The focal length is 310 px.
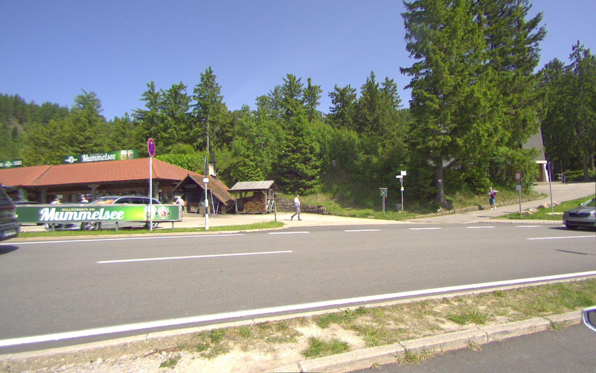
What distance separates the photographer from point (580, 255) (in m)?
6.88

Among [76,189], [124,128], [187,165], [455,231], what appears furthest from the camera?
[124,128]

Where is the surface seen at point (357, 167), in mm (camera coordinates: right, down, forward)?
(5571, -1975, 29817)

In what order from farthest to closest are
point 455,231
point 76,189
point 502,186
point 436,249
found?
point 76,189 → point 502,186 → point 455,231 → point 436,249

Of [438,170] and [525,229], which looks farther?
[438,170]

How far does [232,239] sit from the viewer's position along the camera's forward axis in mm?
8765

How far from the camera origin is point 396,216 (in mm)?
21770

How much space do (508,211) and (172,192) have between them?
92.5ft

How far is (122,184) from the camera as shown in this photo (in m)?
30.4

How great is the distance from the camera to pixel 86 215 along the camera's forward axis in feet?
33.1

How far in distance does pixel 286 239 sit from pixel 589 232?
10992mm

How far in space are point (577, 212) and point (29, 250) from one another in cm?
1894

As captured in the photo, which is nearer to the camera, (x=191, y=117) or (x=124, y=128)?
(x=191, y=117)

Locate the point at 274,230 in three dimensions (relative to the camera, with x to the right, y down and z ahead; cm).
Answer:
(-90, 142, 1086)

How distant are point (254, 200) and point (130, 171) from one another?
12.4 m

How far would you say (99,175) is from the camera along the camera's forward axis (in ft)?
95.8

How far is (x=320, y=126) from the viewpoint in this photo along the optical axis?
108 feet

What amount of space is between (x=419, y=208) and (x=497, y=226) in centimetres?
1055

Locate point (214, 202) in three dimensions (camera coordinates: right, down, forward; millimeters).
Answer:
(-8392, 1287, 29970)

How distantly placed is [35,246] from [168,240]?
297cm

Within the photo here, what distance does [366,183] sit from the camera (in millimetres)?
28541

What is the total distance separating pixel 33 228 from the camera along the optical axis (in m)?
6.68

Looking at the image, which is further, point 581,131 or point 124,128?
point 124,128
